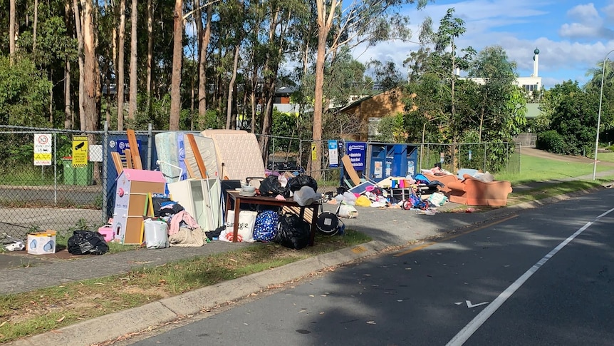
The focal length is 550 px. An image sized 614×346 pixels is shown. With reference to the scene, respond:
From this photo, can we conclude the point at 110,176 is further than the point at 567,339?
Yes

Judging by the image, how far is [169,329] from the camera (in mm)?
5688

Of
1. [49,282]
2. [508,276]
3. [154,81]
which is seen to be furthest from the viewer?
[154,81]

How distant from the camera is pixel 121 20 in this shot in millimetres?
32812

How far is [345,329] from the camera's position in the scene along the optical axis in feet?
18.7

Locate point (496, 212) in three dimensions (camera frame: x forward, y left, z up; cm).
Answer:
(1702, -590, -122)

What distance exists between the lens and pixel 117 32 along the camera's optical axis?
128 feet

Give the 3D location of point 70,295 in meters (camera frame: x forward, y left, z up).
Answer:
(6.05, 2.62, -1.36)

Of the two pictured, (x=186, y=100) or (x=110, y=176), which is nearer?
(x=110, y=176)

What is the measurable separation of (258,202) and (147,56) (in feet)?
127

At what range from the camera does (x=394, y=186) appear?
17609mm

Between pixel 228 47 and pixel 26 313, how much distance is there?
38788 mm

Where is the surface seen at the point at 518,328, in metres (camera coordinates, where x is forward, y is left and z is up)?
(5.72, -2.22, -1.63)

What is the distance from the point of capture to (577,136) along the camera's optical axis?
6153 centimetres

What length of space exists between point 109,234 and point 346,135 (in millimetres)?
33721

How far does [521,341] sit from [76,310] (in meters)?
4.47

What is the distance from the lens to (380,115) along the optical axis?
156 feet

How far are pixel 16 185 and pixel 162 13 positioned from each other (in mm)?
28475

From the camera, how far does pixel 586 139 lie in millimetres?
60750

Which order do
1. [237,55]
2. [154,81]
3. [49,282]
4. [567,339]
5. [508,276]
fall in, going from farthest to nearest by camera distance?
[154,81]
[237,55]
[508,276]
[49,282]
[567,339]

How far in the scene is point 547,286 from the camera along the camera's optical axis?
7.53 meters

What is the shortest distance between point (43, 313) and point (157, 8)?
138ft

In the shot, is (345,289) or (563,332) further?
(345,289)
